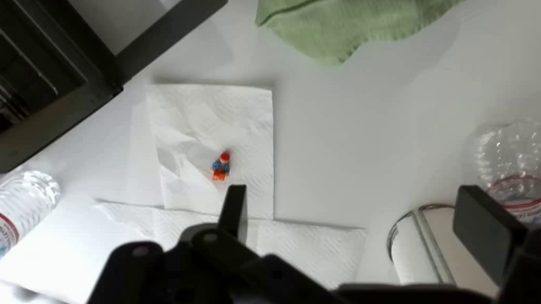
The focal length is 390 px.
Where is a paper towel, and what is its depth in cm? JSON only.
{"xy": [210, 119], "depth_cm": 47.7}
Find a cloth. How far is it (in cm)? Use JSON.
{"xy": [335, 5], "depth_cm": 33.3}
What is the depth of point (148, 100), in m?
0.474
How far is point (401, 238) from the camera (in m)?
0.504
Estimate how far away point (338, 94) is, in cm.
45.0
